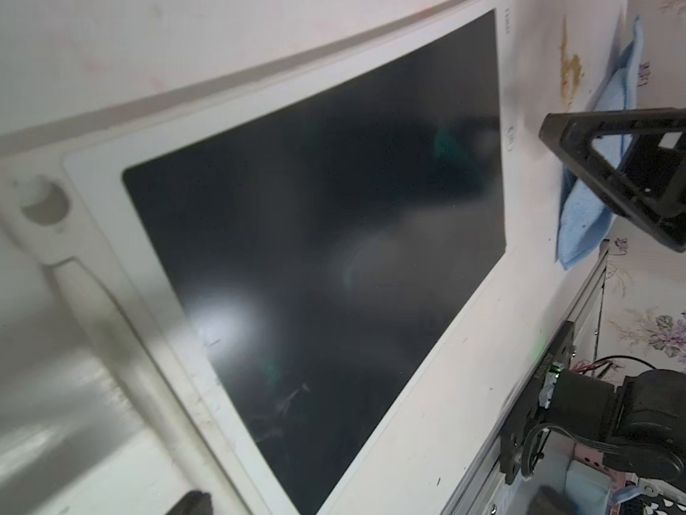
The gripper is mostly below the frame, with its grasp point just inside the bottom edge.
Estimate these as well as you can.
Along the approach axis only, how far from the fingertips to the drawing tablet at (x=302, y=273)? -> About 7 centimeters
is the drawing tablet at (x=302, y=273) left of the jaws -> Yes
